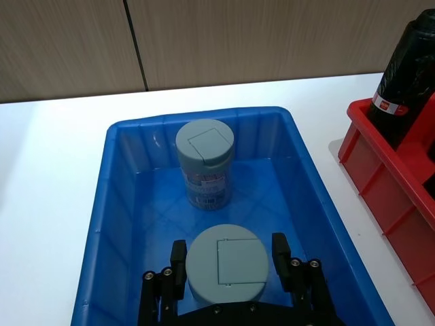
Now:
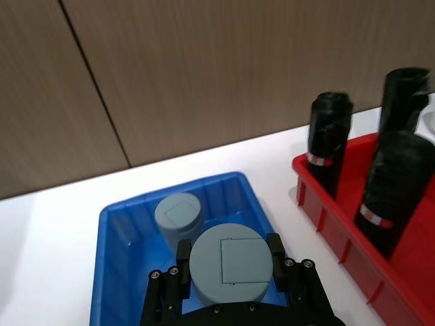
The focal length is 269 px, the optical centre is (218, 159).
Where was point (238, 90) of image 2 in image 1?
[290, 14]
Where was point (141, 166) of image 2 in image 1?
[159, 90]
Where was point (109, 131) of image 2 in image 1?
[127, 40]
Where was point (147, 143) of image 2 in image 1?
[170, 64]
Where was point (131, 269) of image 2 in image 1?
[137, 201]
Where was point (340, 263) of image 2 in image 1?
[384, 234]
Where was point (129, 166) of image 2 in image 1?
[146, 88]
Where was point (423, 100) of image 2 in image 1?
out of view
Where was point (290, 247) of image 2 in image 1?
hidden
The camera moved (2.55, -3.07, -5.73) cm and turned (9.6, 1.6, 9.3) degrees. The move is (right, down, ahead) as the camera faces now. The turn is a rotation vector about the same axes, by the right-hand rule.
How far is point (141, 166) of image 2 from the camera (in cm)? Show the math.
In image 1: (159, 90)
Lens distortion: small
Without the rotation = (159, 90) rotated by (-9.6, -1.6, -9.3) degrees = (146, 147)
Shift in y = 147 - 166 = -19 px
Pixels from centre = 147 - 159 = -12 px
Depth = (focal length * move down - pixels from centre * move ahead) / shift = (269 * (-3.07) - (-12) * (-5.73)) / (-19) = (-825.83 - 68.76) / (-19) = -894.59 / (-19) = 47.1 cm
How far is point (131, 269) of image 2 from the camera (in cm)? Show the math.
In image 1: (137, 201)
Lens distortion: small
Without the rotation = (137, 201) rotated by (-9.6, -1.6, -9.3) degrees = (137, 263)
Shift in x = 137 - 131 = 6 px, too small to triangulate
Depth by eye: about 31.3 cm
